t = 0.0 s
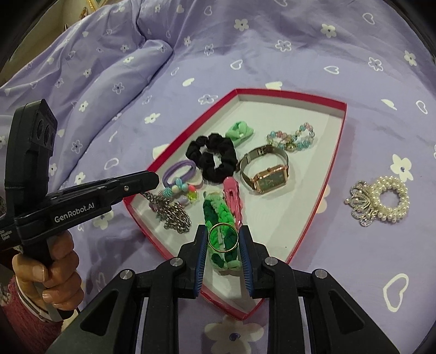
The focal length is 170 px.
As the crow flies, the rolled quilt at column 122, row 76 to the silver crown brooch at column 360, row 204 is 28.0 inches.
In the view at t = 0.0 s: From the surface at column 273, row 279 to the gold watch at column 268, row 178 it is 4.3 inches.
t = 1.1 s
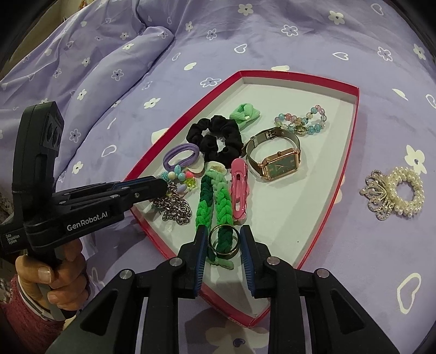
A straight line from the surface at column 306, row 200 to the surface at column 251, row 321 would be 4.1 inches long.
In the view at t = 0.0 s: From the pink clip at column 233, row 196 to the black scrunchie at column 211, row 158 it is 2.4 inches.
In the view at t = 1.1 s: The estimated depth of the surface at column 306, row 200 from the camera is 5.1 inches.
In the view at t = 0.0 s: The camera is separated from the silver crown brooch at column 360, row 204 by 4.9 inches.
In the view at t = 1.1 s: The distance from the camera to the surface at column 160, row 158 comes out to 8.7 inches.
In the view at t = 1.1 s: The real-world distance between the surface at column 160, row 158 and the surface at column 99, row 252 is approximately 6.1 inches.
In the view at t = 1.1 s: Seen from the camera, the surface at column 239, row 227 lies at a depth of 5.4 inches.
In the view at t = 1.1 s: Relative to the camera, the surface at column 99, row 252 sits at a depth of 6.4 inches.
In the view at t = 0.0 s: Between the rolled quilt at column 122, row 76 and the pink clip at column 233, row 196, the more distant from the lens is the rolled quilt.
